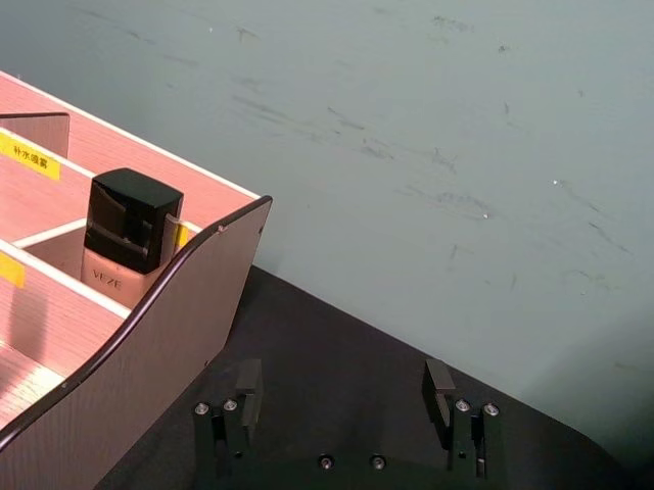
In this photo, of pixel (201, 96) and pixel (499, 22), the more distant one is pixel (201, 96).
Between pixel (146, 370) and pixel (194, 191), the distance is 12.5 cm.
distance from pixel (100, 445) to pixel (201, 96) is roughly 33.7 cm
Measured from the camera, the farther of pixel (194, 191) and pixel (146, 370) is pixel (194, 191).
